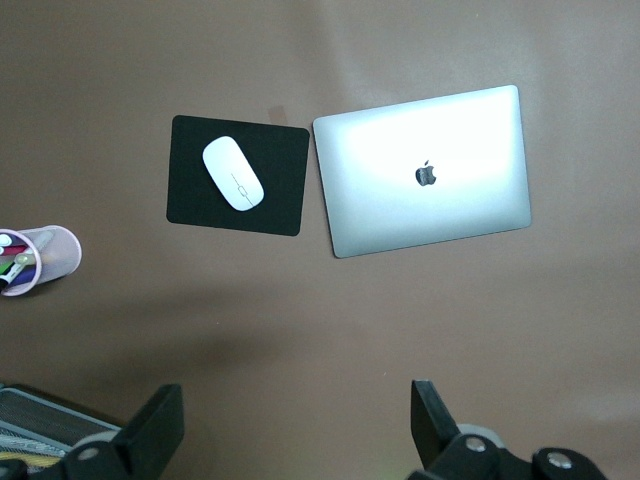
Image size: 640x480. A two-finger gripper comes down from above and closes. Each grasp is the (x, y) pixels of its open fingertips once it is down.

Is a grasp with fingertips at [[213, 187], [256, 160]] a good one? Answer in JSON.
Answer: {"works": true}

